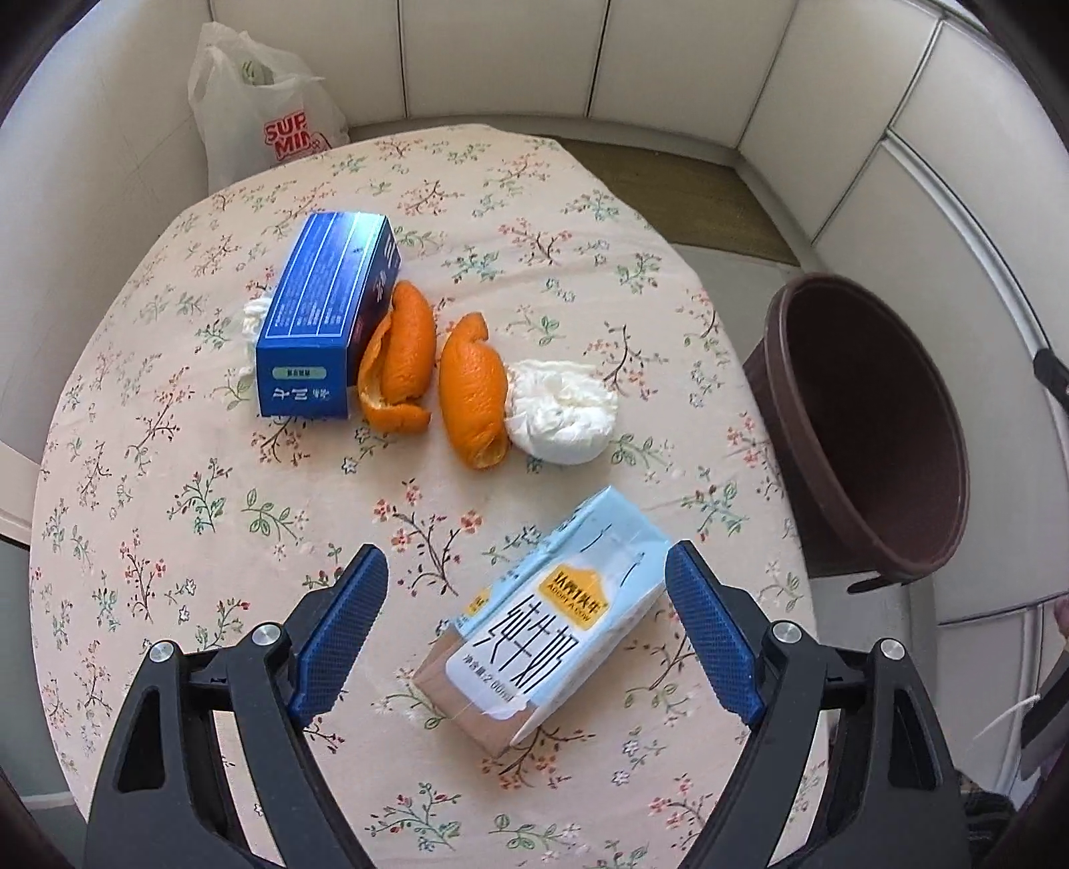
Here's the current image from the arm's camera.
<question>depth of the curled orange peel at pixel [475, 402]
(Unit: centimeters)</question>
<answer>About 19.4cm</answer>
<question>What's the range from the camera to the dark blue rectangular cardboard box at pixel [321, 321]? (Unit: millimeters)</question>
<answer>About 190mm</answer>
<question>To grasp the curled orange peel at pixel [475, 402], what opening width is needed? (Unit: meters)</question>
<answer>About 0.035m</answer>
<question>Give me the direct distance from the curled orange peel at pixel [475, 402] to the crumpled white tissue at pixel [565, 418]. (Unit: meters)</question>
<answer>About 0.044m</answer>
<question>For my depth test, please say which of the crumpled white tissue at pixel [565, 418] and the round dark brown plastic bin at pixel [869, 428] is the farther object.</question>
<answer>The round dark brown plastic bin</answer>
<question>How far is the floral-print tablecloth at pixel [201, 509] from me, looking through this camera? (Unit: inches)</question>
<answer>About 7.3in</answer>
